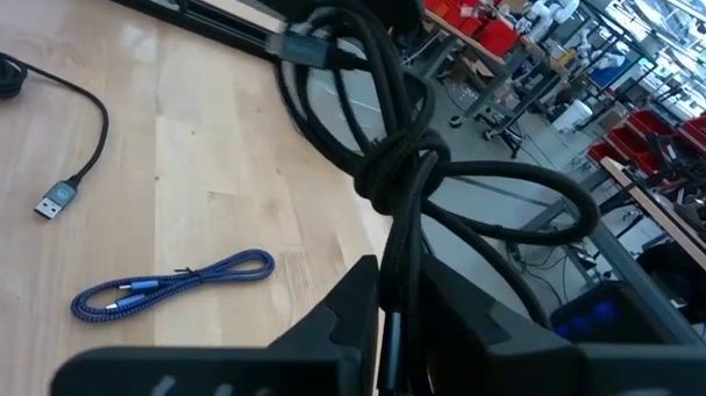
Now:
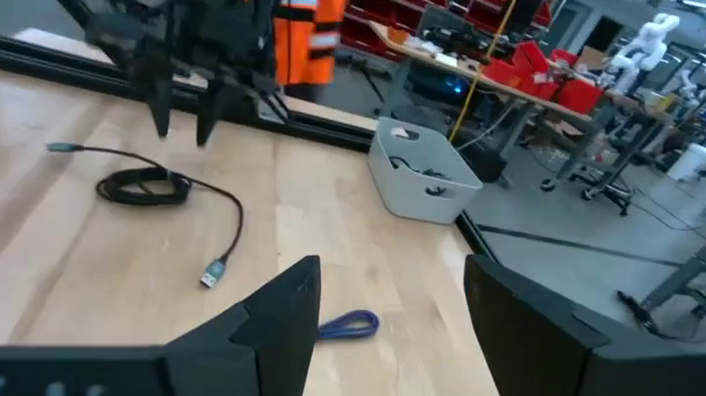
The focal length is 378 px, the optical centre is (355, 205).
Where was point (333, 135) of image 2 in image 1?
[238, 36]
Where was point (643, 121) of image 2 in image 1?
[545, 72]
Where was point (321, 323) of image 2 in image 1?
[206, 265]
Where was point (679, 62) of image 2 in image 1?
[583, 20]
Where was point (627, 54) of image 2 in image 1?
[546, 2]
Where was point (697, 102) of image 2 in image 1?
[588, 62]
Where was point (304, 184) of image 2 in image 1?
[196, 92]
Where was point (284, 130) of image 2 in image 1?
[174, 19]
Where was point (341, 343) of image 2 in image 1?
[228, 286]
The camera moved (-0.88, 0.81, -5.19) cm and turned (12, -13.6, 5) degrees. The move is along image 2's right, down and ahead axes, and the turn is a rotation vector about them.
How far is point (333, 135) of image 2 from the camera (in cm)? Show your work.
In image 1: (238, 36)
Lens distortion: small
With the camera's turn undone = (238, 36) rotated by (-12, 13.6, -5) degrees = (326, 135)
Shift in x = 326 − 333 = -7 px, too small to triangulate
Depth by eye ≈ 68.6 cm
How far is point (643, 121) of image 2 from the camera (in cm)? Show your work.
In image 1: (545, 72)
Lens distortion: small
With the camera's turn undone = (545, 72) rotated by (-12, 13.6, -5) degrees = (648, 121)
Shift in x = 648 − 643 = 5 px, too small to triangulate
Depth by eye ≈ 340.6 cm
